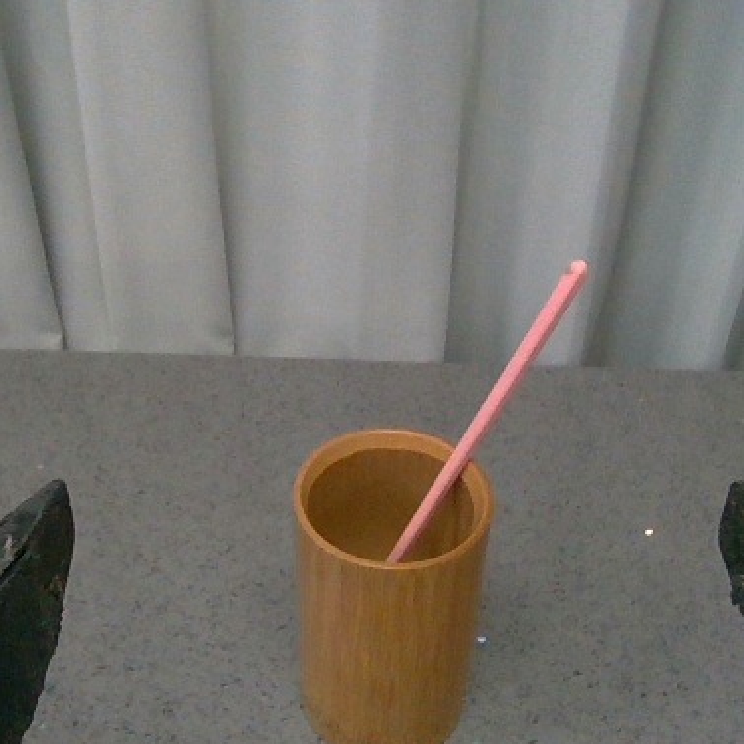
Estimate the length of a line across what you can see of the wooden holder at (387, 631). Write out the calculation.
True size ≈ 7.1 cm
Edges: (300, 596), (479, 596)
Size in pixels = 479 − 300 = 179 px
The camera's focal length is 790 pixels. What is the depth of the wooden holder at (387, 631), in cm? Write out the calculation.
Distance from the camera = focal length × true size / size in pixels = 790 × 7.1 / 179 = 31.3 cm
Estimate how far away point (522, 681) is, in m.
0.384
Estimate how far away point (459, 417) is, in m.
0.563
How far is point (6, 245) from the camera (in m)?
0.587
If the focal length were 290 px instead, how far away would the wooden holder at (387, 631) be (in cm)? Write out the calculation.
Distance from the camera = focal length × true size / size in pixels = 290 × 7.1 / 179 = 11.5 cm
